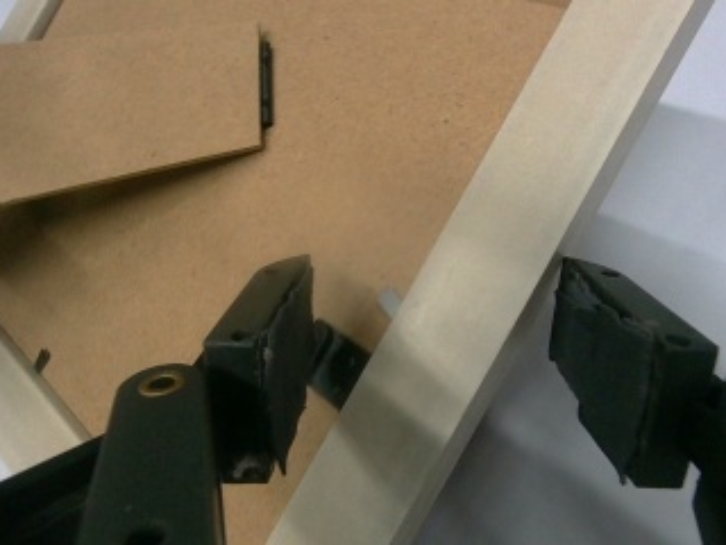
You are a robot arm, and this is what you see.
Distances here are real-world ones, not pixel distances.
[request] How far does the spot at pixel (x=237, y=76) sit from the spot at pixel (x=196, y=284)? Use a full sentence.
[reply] Measured point to point, the spot at pixel (x=196, y=284) and the spot at pixel (x=237, y=76) are 6 cm apart.
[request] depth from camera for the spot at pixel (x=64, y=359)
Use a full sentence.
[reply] From where the picture was taken, the spot at pixel (x=64, y=359) is about 14 cm away.
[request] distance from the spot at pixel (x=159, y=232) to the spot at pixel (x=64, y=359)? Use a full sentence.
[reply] A string stretched from the spot at pixel (x=159, y=232) to the spot at pixel (x=64, y=359) would measure 4 cm.
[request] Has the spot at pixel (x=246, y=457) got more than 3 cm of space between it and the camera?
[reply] Yes.
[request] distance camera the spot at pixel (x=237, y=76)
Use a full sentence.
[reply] In this image, the depth of the spot at pixel (x=237, y=76) is roughly 14 cm.
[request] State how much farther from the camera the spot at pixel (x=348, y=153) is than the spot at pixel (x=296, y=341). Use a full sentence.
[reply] Along the viewing axis, the spot at pixel (x=348, y=153) lies beyond the spot at pixel (x=296, y=341) by 4 cm.
